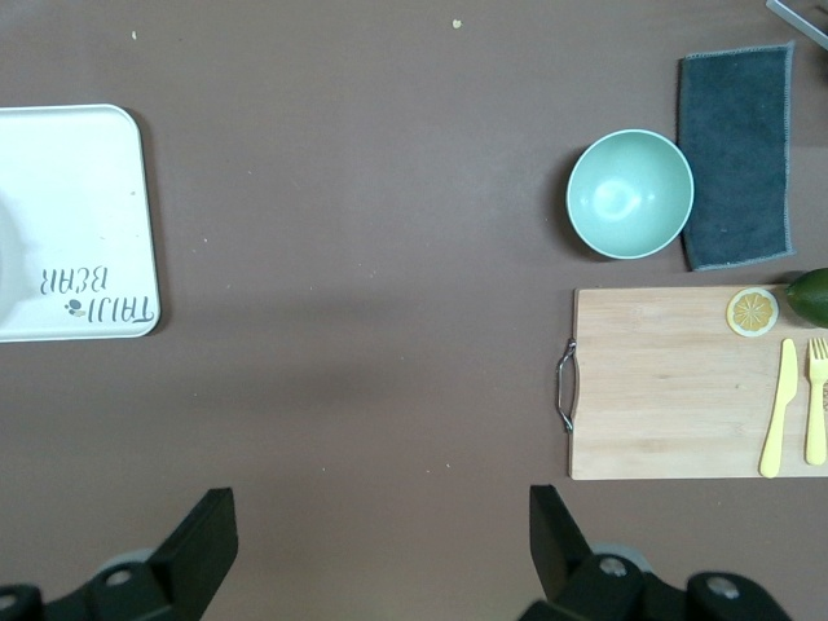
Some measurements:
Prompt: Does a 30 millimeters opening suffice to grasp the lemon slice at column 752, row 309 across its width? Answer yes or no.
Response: No

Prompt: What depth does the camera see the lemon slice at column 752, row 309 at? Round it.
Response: 58 centimeters

